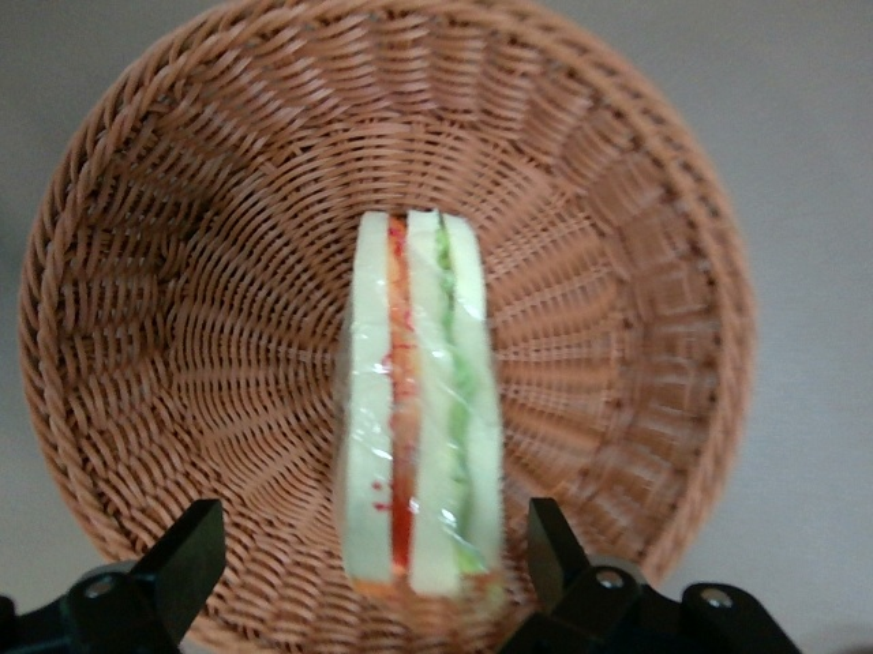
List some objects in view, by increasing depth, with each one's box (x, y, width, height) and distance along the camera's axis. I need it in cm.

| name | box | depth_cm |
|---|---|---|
| wrapped sandwich | [336, 211, 167, 387] | 14.9 |
| brown wicker basket | [20, 0, 733, 653] | 25.0 |

